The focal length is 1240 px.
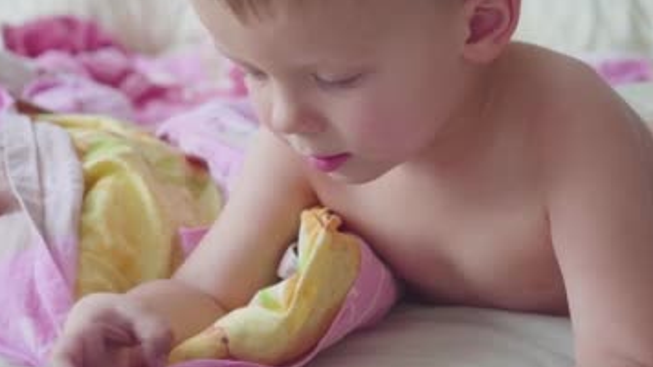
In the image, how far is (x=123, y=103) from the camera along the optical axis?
5.52 ft

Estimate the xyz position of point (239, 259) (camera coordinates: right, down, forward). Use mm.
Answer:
(-71, 62, 1009)

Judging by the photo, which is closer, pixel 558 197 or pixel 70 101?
pixel 558 197

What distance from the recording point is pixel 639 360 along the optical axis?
81cm

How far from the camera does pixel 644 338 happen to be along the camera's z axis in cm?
82

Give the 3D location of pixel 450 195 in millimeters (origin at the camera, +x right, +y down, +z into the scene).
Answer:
(97, 9, 969)

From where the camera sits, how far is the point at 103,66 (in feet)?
6.35

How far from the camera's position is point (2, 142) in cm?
122

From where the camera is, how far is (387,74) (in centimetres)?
81

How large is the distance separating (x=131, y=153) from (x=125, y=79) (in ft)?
2.43

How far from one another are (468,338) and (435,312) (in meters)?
0.08

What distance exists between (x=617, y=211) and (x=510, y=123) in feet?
0.38

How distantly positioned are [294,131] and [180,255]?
12.8 inches

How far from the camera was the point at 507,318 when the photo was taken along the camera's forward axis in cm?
100

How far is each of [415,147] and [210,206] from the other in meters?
0.40

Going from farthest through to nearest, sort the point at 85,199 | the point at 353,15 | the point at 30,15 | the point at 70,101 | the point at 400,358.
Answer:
the point at 30,15, the point at 70,101, the point at 85,199, the point at 400,358, the point at 353,15

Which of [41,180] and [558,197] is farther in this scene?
[41,180]

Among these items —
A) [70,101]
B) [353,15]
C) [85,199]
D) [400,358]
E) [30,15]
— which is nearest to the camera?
[353,15]

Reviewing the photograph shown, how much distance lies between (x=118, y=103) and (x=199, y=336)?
0.82 m

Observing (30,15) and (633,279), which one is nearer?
(633,279)

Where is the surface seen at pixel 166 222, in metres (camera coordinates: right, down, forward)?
(-0.14, 0.03, 1.10)

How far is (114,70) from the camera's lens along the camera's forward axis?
1.93 metres

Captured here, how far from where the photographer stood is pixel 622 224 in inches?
33.6
